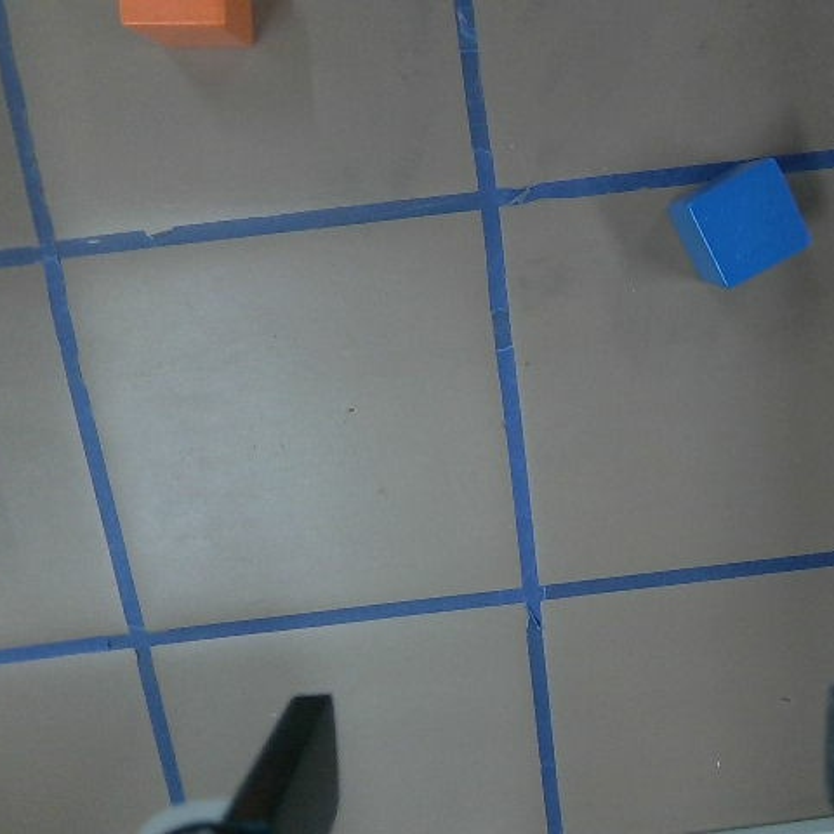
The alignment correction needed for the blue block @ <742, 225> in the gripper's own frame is 9.9 centimetres to the right and 12.9 centimetres up.
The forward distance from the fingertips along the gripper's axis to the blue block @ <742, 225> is 26.0 centimetres.
